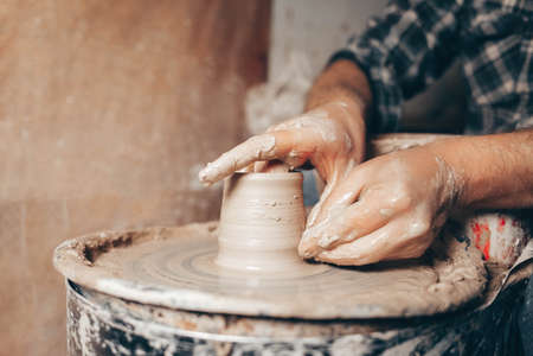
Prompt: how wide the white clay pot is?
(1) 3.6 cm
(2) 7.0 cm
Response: (2) 7.0 cm

